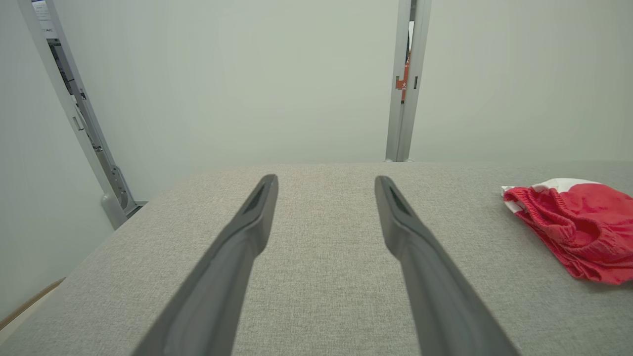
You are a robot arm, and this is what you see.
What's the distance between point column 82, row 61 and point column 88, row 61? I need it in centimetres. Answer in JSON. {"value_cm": 2.2}
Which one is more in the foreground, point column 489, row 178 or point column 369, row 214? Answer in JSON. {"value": "point column 369, row 214"}
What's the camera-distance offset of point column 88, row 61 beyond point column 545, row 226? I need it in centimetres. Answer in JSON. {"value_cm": 45.7}
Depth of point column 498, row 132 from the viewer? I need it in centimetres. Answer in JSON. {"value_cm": 74.8}
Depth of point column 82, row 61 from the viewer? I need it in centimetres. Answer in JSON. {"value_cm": 70.6}
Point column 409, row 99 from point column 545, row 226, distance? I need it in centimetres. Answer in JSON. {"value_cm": 54.6}
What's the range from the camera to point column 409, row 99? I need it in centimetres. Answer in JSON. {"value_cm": 72.1}
